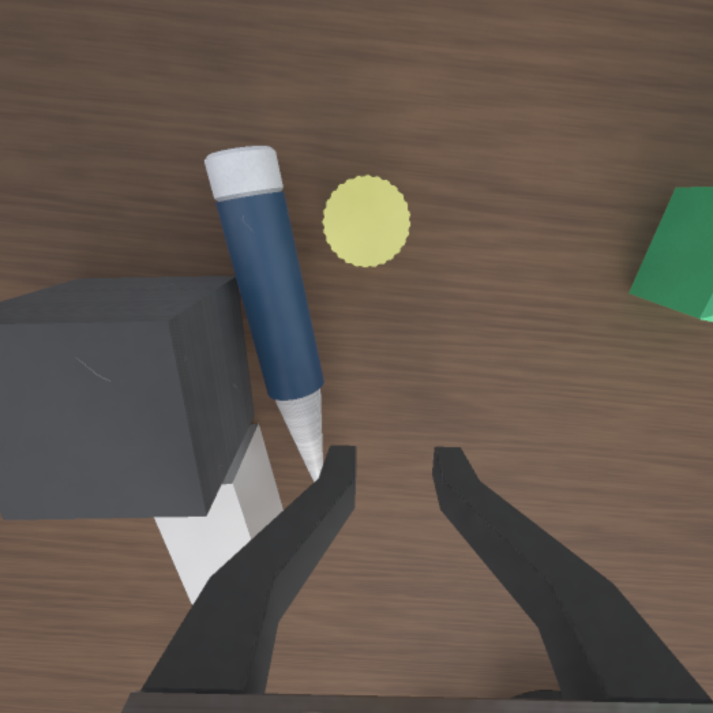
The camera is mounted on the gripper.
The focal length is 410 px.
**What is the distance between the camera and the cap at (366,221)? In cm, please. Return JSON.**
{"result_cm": 10}

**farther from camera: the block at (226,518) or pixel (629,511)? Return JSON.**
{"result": "pixel (629,511)"}

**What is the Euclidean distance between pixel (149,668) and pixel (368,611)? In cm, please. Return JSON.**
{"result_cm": 11}

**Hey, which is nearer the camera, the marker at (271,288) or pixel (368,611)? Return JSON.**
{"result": "marker at (271,288)"}

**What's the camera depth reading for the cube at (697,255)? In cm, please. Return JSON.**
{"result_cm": 10}

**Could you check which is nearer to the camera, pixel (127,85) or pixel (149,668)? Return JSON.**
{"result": "pixel (127,85)"}

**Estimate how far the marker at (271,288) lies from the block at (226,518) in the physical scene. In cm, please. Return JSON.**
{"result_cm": 7}

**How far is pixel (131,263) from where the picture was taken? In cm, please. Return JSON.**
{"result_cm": 13}

